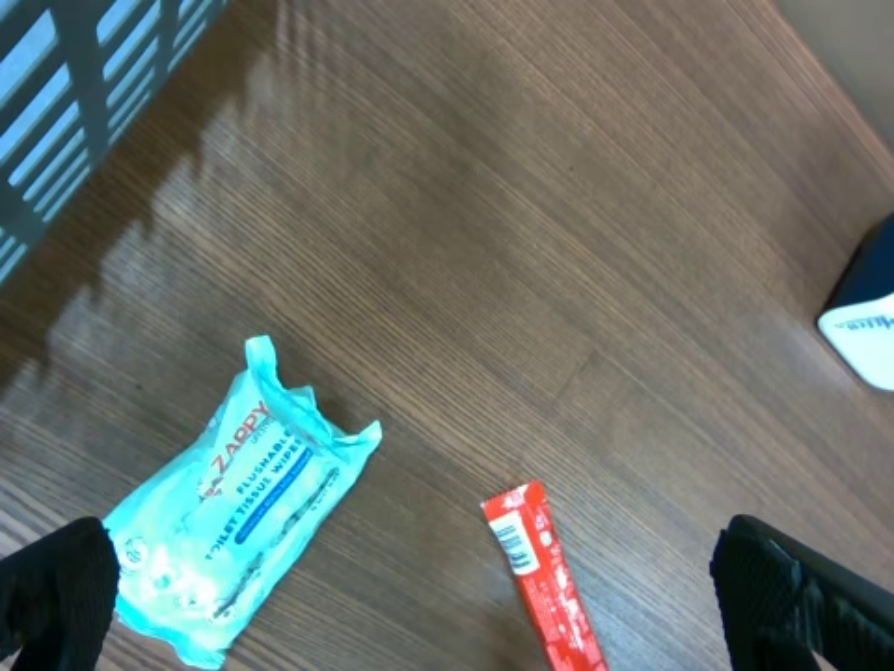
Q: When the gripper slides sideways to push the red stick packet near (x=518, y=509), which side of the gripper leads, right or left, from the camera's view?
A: right
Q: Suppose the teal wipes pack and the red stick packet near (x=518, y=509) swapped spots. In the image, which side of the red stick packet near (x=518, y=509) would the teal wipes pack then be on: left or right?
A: right
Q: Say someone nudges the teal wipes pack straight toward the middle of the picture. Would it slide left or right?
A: right
